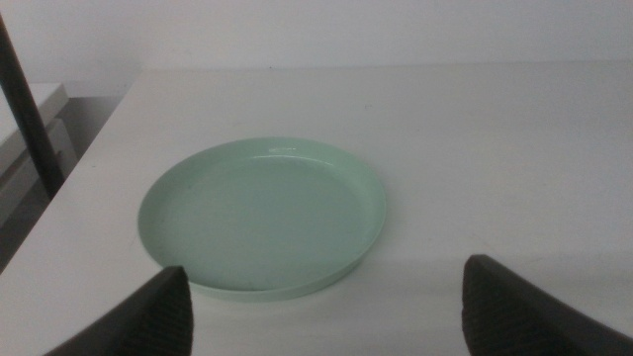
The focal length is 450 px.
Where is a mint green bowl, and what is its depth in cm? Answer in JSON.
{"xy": [262, 213], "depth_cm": 34.7}
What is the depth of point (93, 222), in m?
0.344
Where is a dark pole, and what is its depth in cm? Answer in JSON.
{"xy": [16, 90], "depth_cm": 35.0}
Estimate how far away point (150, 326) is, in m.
0.092
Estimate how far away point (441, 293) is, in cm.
27.9
